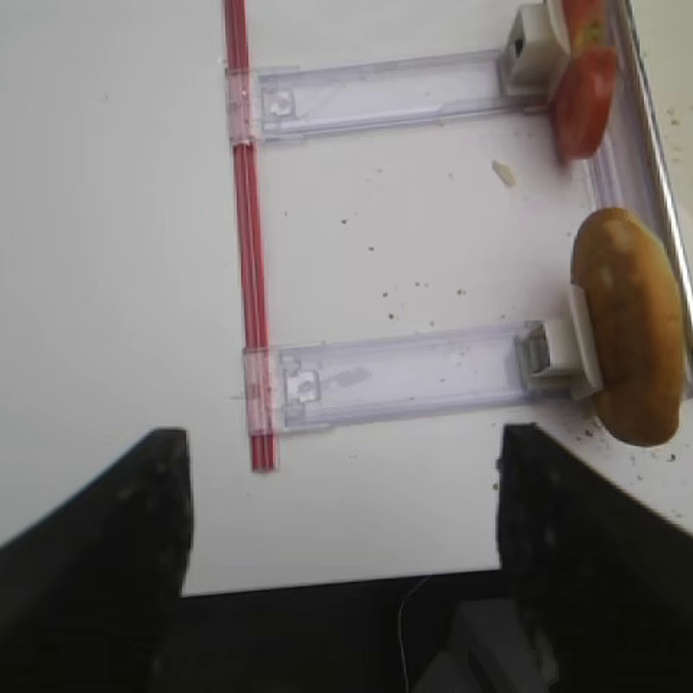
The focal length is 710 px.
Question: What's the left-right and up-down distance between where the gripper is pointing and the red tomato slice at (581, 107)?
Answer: Right: 3.9 inches and up: 1.7 inches

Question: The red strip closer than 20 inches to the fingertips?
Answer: Yep

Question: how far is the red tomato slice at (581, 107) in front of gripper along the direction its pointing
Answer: 7.8 inches

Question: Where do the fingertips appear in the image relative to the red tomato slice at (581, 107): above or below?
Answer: Below

